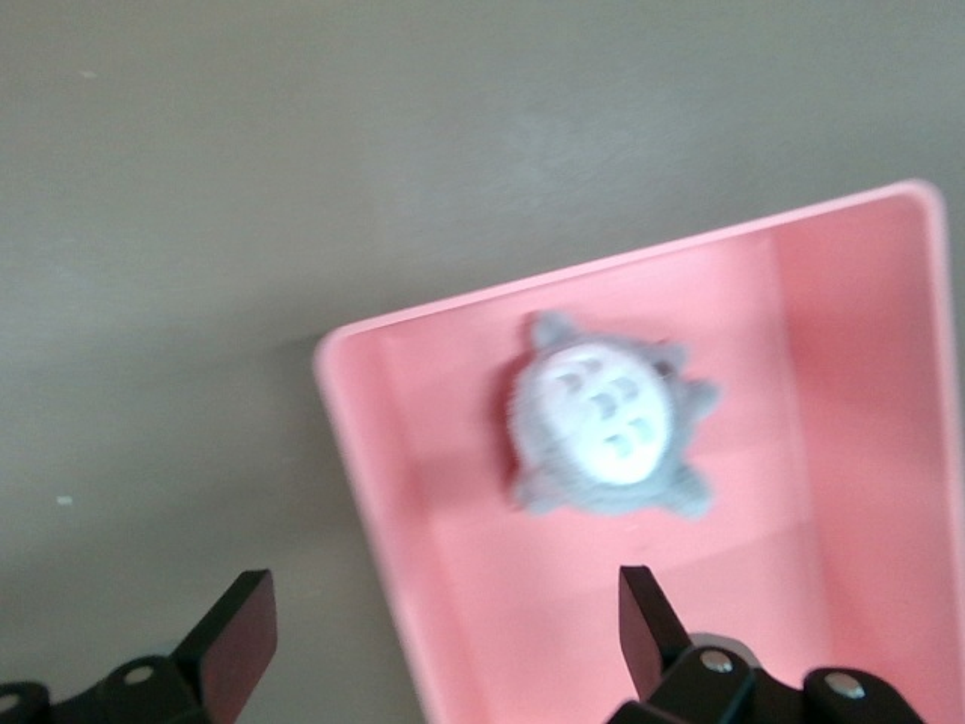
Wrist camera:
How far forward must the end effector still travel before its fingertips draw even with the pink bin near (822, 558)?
17.9cm
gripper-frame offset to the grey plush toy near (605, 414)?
6.5cm to the right, 2.6cm up, 9.9cm forward
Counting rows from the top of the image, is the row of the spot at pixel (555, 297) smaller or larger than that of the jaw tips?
Smaller
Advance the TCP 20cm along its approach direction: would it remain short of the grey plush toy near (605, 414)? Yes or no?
No
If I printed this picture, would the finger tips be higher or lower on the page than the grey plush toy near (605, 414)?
Lower
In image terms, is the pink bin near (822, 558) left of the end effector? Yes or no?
No
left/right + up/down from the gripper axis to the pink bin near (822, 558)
21.8cm to the right, 8.0cm down
